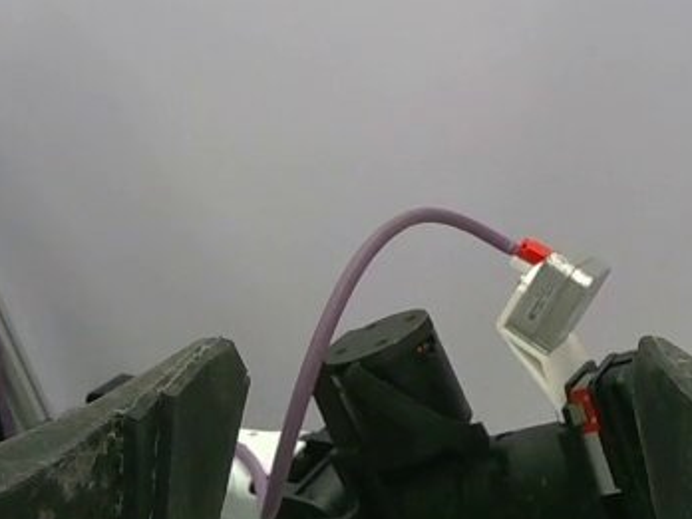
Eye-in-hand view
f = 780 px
the spot at pixel (x=653, y=58) z-depth: 0.697 metres.
the spot at pixel (x=231, y=243) or the spot at pixel (x=96, y=406) farther away: The spot at pixel (x=231, y=243).
the spot at pixel (x=629, y=271) depth value: 0.749 metres.
